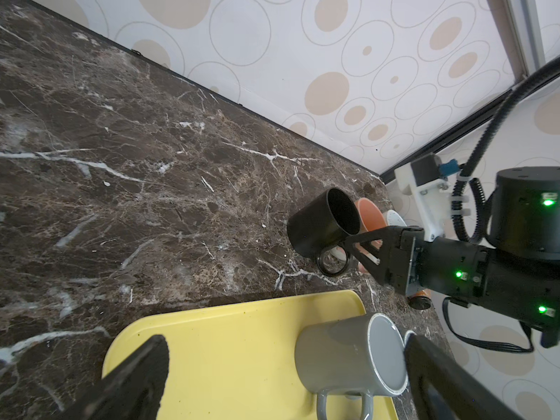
What is the Euclidean distance from the gripper fingertips to the yellow tray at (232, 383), in centimetres?
Answer:
~20.9 cm
What is the Euclidean distance from the gripper fingertips to the black mug, in centimetres?
Answer:
~27.8 cm
